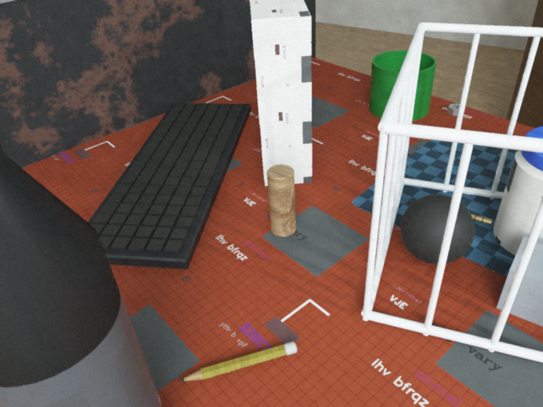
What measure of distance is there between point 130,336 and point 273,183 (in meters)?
0.241

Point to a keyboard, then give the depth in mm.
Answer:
[170, 186], 557 mm

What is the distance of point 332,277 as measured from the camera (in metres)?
0.447

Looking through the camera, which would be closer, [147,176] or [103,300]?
[103,300]

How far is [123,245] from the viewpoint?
47.5 cm

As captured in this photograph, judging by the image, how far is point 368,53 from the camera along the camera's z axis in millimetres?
2748

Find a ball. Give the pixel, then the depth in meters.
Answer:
(431, 228), 0.413 meters

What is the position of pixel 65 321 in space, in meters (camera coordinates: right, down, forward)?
(-0.087, 0.050, 0.196)

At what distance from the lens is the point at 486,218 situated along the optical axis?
0.490 meters

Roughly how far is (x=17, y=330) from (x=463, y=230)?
35.5 centimetres

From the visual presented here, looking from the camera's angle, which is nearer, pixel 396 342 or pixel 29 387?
pixel 29 387

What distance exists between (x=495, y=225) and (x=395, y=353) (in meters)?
0.187

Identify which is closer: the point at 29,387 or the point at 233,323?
the point at 29,387

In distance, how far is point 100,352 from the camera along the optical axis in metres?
0.219

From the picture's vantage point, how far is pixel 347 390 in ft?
1.158

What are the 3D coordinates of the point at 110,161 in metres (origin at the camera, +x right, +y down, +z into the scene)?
(-0.223, -0.059, 0.647)

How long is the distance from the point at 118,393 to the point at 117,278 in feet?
0.776

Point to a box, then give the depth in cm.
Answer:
(284, 83), 49.7 cm

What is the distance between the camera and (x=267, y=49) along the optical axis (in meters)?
0.474

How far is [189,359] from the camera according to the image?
0.382 m

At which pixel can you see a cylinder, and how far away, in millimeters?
[282, 199], 467 millimeters
